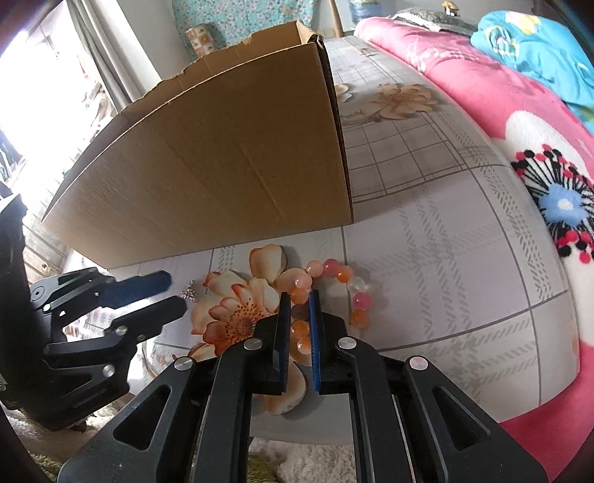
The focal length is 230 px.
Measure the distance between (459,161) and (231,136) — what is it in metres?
0.149

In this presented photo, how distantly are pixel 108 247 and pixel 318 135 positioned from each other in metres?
0.209

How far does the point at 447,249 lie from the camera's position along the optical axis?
0.110m

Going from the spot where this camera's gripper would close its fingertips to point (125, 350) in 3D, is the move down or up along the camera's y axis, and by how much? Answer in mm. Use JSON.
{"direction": "down", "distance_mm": 20}

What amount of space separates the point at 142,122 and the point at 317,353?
11.5 centimetres

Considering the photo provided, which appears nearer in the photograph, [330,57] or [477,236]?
[477,236]

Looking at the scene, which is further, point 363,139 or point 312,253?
point 363,139

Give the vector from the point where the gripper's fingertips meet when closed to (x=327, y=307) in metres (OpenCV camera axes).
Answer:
(0.013, -0.001, -0.004)

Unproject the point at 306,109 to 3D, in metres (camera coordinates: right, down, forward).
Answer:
(0.001, -0.051, 0.076)

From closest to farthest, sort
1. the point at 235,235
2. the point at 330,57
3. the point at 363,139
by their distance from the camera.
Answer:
the point at 235,235 < the point at 363,139 < the point at 330,57

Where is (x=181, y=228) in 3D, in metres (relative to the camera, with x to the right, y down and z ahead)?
(-0.083, -0.011, 0.140)

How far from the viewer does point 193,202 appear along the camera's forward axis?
0.118 m

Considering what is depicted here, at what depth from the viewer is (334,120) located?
81mm

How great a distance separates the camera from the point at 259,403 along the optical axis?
105 mm

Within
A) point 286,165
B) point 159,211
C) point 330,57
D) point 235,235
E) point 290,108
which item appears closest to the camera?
point 290,108

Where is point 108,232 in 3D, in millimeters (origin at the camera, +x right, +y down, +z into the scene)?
(-158, -10, 135)

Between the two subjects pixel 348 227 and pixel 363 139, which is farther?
pixel 363 139

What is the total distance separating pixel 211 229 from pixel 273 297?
6.1 cm

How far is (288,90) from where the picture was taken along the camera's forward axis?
0.068m

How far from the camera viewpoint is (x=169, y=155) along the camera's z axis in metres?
0.086

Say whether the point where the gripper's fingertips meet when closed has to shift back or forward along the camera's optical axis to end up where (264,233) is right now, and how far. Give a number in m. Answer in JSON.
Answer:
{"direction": "forward", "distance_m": 0.023}

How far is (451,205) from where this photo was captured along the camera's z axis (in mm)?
119

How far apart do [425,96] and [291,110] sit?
0.195 meters

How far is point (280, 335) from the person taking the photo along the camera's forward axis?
84 millimetres

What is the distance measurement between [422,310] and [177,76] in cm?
35.6

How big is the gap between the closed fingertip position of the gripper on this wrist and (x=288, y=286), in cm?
1.7

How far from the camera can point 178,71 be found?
1.270 m
